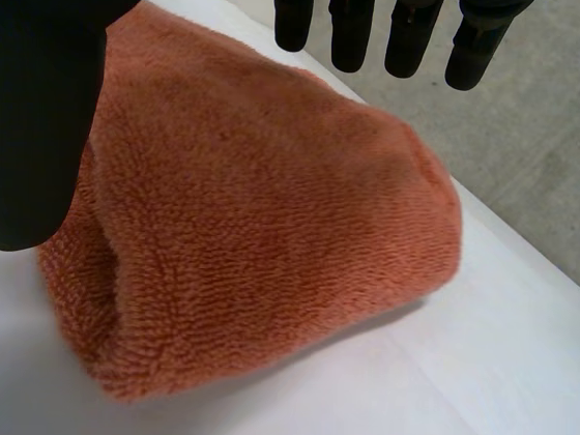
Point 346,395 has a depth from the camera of 158mm.
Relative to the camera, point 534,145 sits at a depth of 640mm.
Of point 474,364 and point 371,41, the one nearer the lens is point 474,364.
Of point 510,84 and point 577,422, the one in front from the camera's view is point 577,422.
